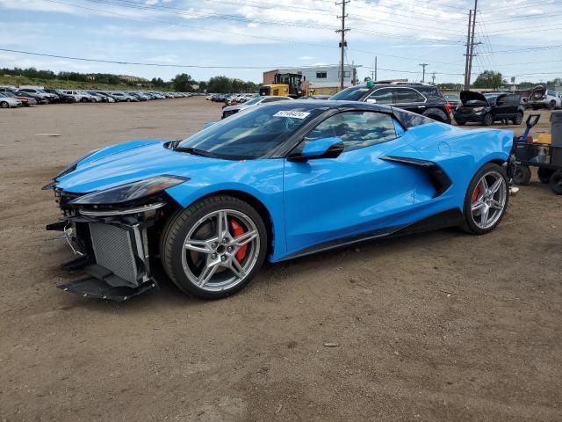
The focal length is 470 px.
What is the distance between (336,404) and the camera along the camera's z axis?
90.4 inches

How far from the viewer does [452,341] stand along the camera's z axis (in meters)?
2.86

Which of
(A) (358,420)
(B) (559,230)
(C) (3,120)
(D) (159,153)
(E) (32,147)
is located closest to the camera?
(A) (358,420)

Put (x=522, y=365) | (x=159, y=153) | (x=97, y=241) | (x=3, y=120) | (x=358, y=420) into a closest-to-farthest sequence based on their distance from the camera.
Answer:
(x=358, y=420), (x=522, y=365), (x=97, y=241), (x=159, y=153), (x=3, y=120)

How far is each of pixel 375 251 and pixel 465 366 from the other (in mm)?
1880

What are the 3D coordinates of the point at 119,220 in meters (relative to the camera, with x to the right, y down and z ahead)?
(-1.04, 0.06, 3.02)

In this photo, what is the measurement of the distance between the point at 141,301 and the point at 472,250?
3045mm

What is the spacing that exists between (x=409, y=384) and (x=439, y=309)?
95cm

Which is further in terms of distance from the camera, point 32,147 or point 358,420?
point 32,147

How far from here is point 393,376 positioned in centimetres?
252

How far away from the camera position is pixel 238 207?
3.30m

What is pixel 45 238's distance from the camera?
4676 mm

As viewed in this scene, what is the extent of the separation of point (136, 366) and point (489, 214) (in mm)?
3953

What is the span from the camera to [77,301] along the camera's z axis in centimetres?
335

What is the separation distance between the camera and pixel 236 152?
372cm

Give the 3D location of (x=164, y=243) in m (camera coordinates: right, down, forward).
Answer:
(-0.78, 0.22, 3.13)

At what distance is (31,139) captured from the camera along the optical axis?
49.3 ft

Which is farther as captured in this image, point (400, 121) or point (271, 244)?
point (400, 121)

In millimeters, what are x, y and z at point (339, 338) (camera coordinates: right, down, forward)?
(361, 790, 2887)

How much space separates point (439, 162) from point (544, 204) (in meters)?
2.83

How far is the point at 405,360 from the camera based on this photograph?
2.67 metres

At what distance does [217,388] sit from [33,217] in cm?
407

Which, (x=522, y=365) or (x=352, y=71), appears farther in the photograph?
(x=352, y=71)
